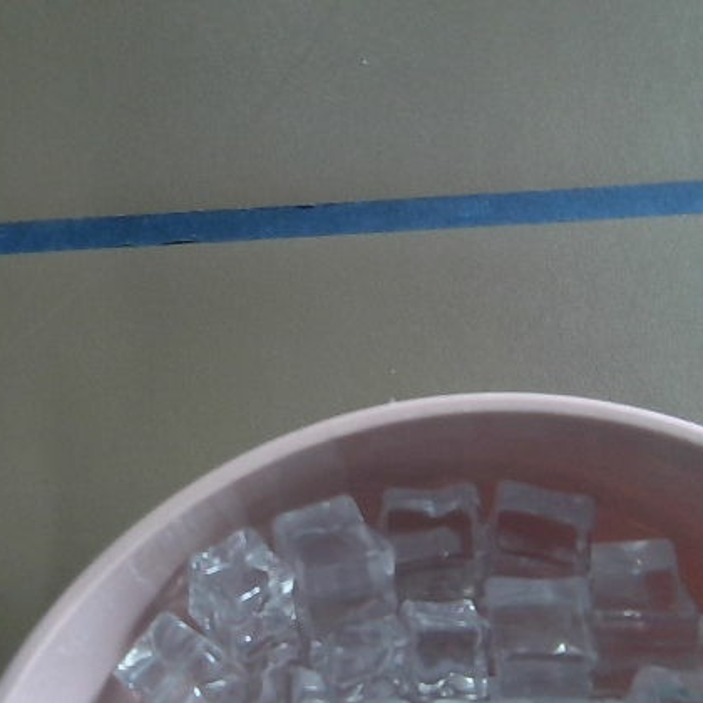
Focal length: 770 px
In this image, is the ice @ x=539, y=618 narrower than 4 centimetres? Write 1 for yes and 0 for no.
1

From where this photo was taken, how far away is the ice @ x=539, y=618 (cm)?
It's 17.7 centimetres away.

